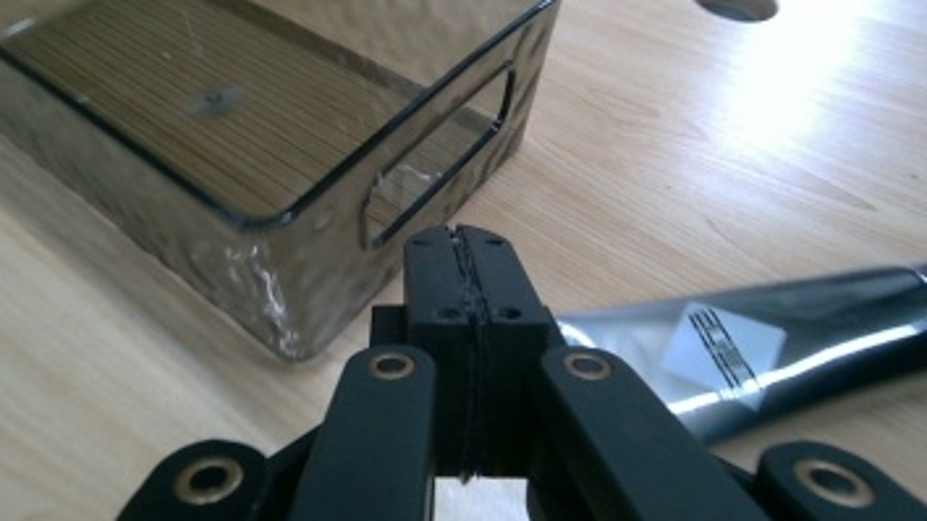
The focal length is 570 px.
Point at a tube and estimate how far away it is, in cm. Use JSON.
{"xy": [797, 336], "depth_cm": 17.6}
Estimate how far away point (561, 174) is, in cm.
25.1
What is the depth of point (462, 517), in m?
0.168
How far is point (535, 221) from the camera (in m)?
0.234
